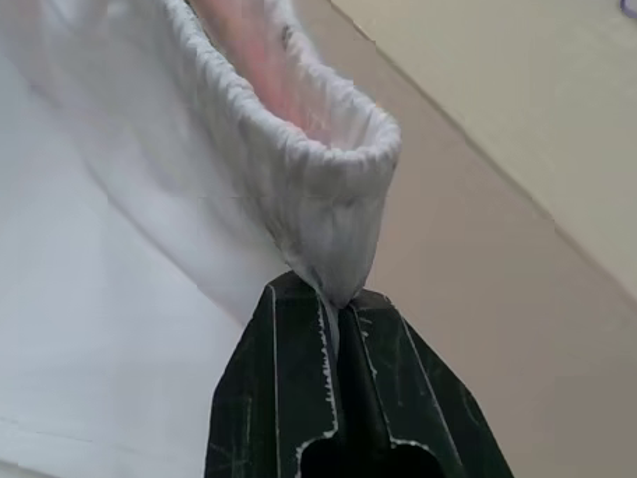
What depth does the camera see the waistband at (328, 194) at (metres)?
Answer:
~0.072 m
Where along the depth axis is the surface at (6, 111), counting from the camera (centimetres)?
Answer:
~19.9 cm
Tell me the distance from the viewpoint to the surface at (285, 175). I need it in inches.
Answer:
~2.9 in
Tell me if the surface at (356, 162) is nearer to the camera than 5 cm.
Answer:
Nope
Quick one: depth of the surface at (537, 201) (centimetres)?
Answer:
~26.6 cm
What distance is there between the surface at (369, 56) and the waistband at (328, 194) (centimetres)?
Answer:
~23.9 cm
